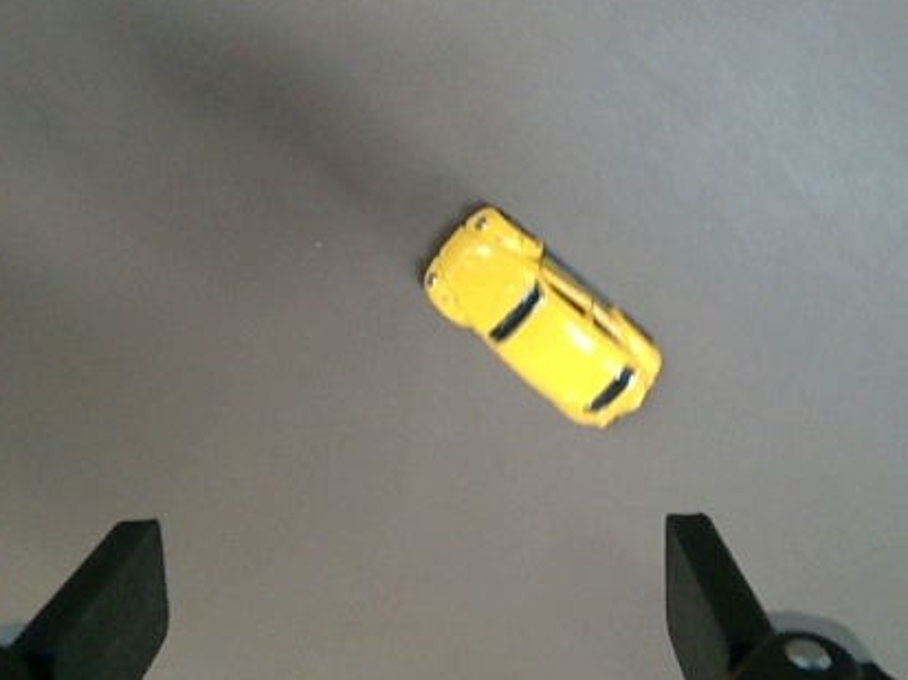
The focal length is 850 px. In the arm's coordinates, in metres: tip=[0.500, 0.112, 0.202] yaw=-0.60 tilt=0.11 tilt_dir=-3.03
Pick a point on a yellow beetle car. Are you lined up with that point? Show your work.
Yellow beetle car: pixel (495, 280)
Where the gripper would land: (476, 296)
Error right in the image ≈ 0.007 m
Error up in the image ≈ 0.006 m
Image right, in the arm's axes = (cos(yaw), sin(yaw)) = (cos(-0.60), sin(-0.60)) = (0.825, -0.565)
Image up, in the arm's axes = (-sin(yaw), cos(yaw)) = (0.565, 0.825)
Move = error right × image right + error up × image up = 0.007 × (0.825, -0.565) + 0.006 × (0.565, 0.825) = (0.009, 0.001) m
Goal = tip + move = (0.500, 0.112) + (0.009, 0.001) = (0.509, 0.113) m
Length of the move = √(0.009² + 0.001²) = 0.009 m
Lined up (within 0.02 m)? 0.009 < 0.02, so yes
